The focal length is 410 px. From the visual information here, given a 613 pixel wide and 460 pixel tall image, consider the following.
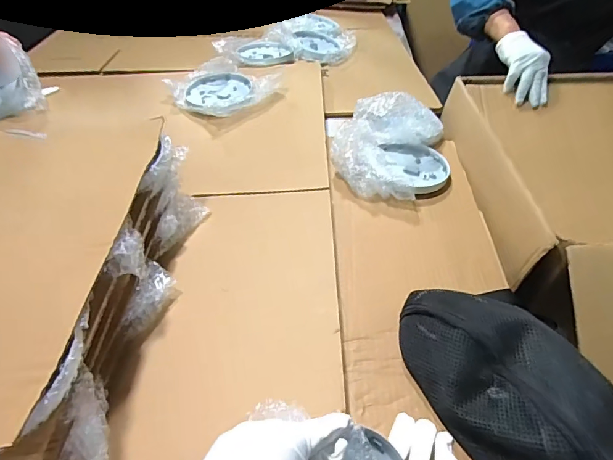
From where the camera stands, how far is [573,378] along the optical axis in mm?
383

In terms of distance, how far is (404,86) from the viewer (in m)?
0.892

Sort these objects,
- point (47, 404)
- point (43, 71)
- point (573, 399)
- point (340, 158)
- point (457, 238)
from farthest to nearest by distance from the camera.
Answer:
point (43, 71)
point (340, 158)
point (457, 238)
point (573, 399)
point (47, 404)

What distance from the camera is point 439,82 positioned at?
47.46 inches

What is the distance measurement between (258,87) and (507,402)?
693mm

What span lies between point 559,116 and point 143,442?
0.841 metres

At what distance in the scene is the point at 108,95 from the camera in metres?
0.854

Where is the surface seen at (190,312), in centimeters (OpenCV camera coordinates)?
(-13.9, 9.9, 49.1)

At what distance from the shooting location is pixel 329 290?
495 mm

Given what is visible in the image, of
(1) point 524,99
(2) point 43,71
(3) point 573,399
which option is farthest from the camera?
(2) point 43,71

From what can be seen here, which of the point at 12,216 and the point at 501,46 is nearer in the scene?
the point at 12,216

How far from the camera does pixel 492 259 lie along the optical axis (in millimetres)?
564

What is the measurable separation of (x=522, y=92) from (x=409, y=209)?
1.153 ft

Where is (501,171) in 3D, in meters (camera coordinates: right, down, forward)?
(0.291, -0.087, 0.608)

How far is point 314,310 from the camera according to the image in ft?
1.585

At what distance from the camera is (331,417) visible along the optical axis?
1.051 feet

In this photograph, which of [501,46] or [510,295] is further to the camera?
[501,46]

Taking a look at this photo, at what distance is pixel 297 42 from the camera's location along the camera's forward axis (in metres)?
0.982

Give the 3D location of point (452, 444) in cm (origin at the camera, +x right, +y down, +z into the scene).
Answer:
(14.1, 20.7, 39.1)

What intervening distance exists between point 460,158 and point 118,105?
67.0cm

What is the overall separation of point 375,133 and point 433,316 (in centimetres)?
36.9

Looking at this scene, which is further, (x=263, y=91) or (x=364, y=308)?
(x=263, y=91)

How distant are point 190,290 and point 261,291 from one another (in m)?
0.088
